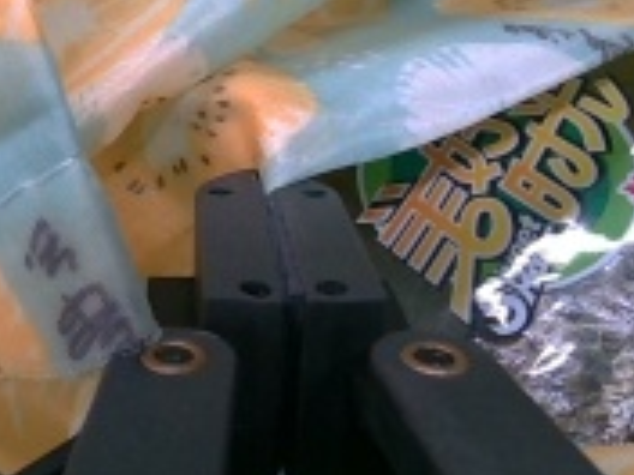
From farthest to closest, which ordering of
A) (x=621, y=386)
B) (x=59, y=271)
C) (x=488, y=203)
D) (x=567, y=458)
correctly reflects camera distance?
(x=488, y=203)
(x=621, y=386)
(x=59, y=271)
(x=567, y=458)

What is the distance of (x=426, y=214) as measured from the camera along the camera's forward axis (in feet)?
0.494

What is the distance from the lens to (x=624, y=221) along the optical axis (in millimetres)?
148

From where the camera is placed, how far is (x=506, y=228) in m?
0.149

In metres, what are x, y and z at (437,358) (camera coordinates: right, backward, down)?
(0.011, -0.077, 0.011)

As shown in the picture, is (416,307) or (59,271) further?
(416,307)

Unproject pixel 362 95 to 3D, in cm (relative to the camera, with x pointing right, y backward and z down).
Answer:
(0.6, -11.0, -2.0)

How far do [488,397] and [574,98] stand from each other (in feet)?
0.355

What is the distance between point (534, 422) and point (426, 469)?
1.1cm

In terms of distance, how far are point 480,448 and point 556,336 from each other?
0.078 m

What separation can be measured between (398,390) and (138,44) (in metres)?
0.064

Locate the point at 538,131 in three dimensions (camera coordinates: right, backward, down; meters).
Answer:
(0.042, -0.160, -0.021)

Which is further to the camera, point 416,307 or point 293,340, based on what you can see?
point 416,307

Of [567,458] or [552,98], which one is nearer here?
[567,458]

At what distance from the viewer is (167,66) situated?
0.107m

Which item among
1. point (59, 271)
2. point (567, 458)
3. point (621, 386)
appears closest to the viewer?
point (567, 458)

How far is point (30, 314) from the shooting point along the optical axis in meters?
0.086

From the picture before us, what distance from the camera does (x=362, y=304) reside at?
80mm

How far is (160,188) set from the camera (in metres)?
0.113

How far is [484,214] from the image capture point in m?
0.151

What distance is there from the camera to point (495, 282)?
0.142m

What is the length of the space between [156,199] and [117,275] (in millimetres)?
28
